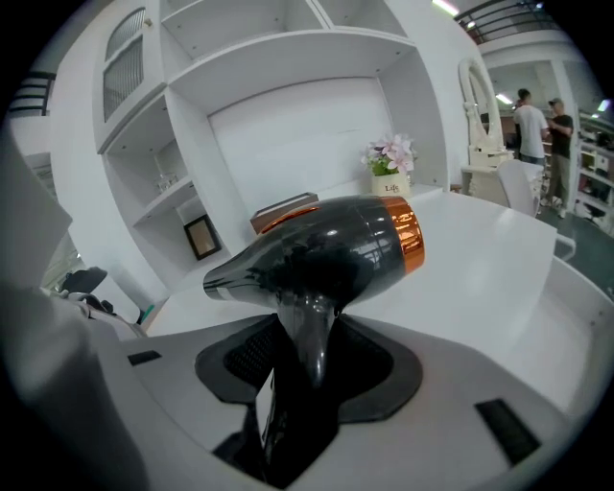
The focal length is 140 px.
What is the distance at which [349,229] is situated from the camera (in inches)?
3.58

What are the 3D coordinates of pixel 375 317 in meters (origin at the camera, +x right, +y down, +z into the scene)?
(0.078, 0.086, 0.149)

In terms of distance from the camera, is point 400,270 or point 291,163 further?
point 291,163

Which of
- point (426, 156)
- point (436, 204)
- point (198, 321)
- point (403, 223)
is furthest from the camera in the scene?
point (426, 156)

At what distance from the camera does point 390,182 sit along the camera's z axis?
15.50 inches

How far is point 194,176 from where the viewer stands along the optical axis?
252mm

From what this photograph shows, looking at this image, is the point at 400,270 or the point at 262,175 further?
the point at 262,175

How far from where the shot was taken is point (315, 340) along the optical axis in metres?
0.08

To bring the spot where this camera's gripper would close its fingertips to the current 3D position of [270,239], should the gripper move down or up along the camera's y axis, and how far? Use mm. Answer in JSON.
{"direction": "up", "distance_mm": 57}

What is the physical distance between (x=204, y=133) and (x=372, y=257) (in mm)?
544

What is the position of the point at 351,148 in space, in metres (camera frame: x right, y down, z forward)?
(0.169, -0.380, 0.498)

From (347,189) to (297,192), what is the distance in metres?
0.20

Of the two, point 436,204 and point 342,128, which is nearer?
point 436,204

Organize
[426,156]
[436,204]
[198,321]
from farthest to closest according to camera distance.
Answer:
[426,156] → [436,204] → [198,321]

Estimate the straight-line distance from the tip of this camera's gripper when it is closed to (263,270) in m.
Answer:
0.04

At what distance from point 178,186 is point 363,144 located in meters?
0.63

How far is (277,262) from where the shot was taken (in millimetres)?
101

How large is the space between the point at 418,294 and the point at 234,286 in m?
0.21

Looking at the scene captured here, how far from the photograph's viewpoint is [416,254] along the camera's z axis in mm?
88

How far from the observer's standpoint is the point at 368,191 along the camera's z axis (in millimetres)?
559

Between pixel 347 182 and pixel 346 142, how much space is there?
0.529 feet

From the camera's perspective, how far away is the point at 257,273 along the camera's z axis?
0.11 m

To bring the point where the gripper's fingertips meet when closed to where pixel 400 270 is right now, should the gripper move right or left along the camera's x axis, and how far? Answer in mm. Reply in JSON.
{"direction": "right", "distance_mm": 72}

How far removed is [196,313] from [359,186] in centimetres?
66.3

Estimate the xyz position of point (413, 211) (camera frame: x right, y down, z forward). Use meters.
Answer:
(0.280, -0.088, 0.331)

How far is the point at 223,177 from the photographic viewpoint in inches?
15.44

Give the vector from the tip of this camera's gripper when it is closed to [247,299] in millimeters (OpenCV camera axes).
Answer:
(-52, 0, 23)
